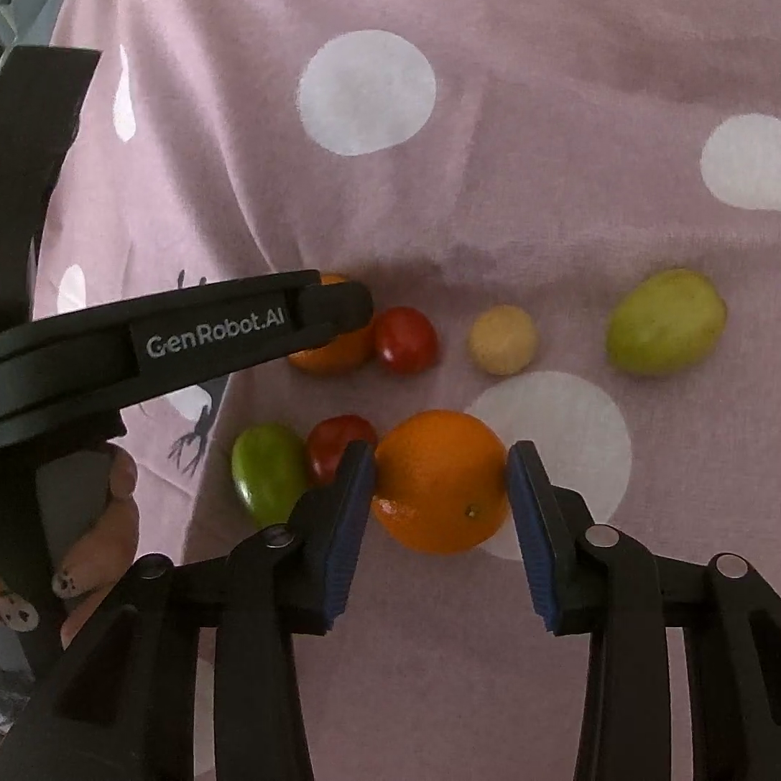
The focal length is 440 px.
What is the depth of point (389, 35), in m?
0.181
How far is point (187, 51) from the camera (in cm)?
17.3
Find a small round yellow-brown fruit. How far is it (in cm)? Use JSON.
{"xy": [504, 338], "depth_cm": 15.7}
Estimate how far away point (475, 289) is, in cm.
17.4
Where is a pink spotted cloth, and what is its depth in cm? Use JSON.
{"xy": [459, 78], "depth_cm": 18.6}
